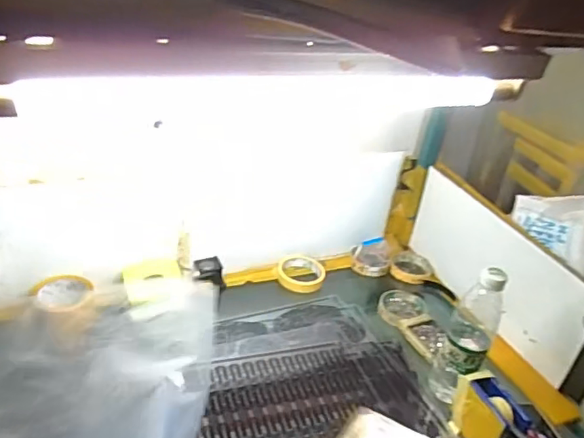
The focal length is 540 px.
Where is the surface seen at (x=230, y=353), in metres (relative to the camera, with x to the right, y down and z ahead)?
(-0.100, 0.220, 0.871)

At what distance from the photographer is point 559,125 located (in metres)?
1.054

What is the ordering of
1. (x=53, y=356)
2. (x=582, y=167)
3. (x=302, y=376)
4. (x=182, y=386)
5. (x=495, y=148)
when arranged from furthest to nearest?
1. (x=495, y=148)
2. (x=582, y=167)
3. (x=302, y=376)
4. (x=53, y=356)
5. (x=182, y=386)

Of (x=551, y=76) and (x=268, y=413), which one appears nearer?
(x=268, y=413)

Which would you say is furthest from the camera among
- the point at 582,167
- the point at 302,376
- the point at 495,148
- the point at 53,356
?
the point at 495,148

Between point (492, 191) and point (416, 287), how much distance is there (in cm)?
31.3

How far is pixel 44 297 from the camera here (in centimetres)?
86.7

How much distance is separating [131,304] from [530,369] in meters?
0.682

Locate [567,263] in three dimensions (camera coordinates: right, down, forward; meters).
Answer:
(0.435, 0.070, 0.882)

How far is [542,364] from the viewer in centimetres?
93.1

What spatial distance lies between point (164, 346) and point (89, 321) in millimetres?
145

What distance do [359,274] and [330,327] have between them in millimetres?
205

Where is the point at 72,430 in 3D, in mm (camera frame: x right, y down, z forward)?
(-272, 262, 648)

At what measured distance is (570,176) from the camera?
3.411 ft

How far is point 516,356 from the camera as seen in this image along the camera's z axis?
3.104ft

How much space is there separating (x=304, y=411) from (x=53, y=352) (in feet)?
1.250

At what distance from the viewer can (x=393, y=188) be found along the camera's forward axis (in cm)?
115.7

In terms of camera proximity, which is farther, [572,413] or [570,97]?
[570,97]

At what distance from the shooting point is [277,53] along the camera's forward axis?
1.697 ft

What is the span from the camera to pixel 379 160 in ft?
3.715

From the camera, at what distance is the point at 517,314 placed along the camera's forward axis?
3.170ft

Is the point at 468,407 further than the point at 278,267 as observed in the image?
No

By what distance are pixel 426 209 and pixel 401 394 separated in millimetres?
455
